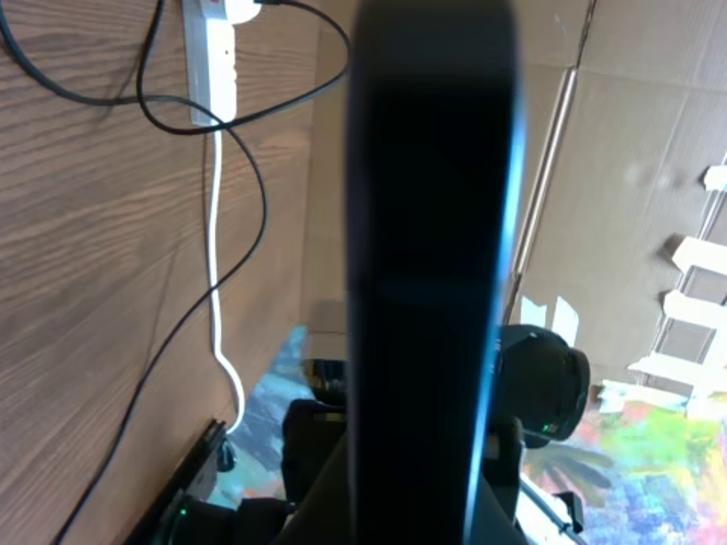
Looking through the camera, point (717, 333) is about 93.7 centimetres away.
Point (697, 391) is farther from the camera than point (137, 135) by 57.0 centimetres.
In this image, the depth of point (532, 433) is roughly 28.1 centimetres.
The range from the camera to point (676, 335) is 95.4 centimetres.
